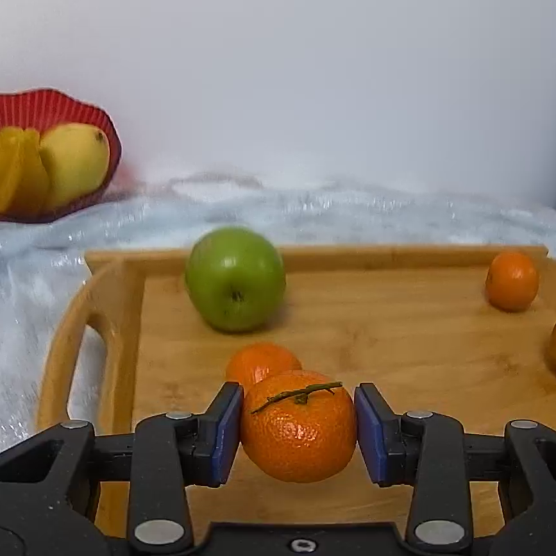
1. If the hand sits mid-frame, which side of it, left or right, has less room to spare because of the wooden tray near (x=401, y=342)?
right
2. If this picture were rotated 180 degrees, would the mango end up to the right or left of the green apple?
right
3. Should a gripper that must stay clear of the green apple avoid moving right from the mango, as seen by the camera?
yes
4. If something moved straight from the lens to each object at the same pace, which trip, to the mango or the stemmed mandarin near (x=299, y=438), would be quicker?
the stemmed mandarin
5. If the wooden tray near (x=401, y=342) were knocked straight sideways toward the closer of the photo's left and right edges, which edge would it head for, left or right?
right
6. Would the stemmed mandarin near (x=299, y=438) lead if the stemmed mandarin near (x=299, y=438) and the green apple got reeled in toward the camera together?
yes
